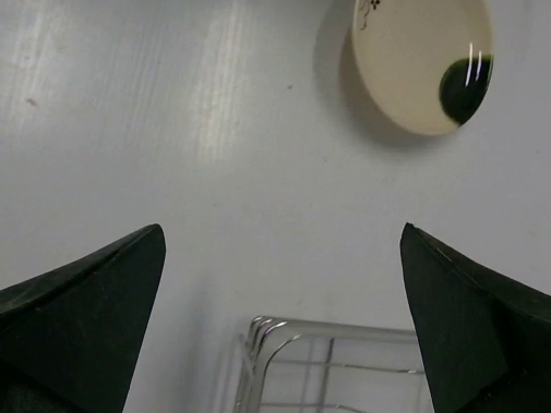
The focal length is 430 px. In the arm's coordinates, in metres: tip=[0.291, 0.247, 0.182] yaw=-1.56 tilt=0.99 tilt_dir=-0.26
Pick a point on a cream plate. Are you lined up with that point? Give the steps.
Cream plate: at (421, 26)
Where the gripper would land if lowered vertically: (201, 223)
Error right in the image ≈ 0.177 m
Error up in the image ≈ 0.165 m
Image right, in the arm's axes = (cos(yaw), sin(yaw)) = (cos(-1.56), sin(-1.56)) = (0.011, -1.000)
Image up, in the arm's axes = (-sin(yaw), cos(yaw)) = (1.000, 0.011)
Move = error right * image right + error up * image up = 0.177 * (0.011, -1.000) + 0.165 * (1.000, 0.011) = (0.167, -0.175) m
Goal = tip + move = (0.291, 0.247) + (0.167, -0.175) = (0.458, 0.072) m
Distance to move = sqrt(0.167^2 + (-0.175)^2) = 0.242 m
Lined up (within 0.02 m)? 0.242 >= 0.02, so no
